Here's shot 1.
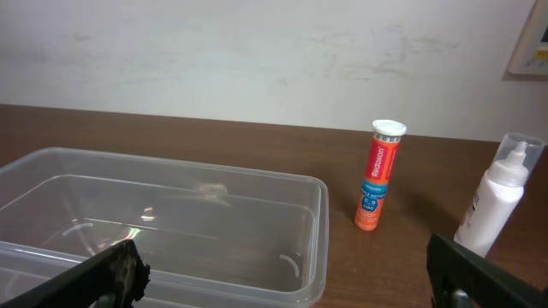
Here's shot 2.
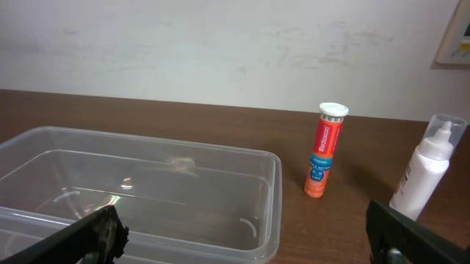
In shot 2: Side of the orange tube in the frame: right.
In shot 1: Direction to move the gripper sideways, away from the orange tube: left.
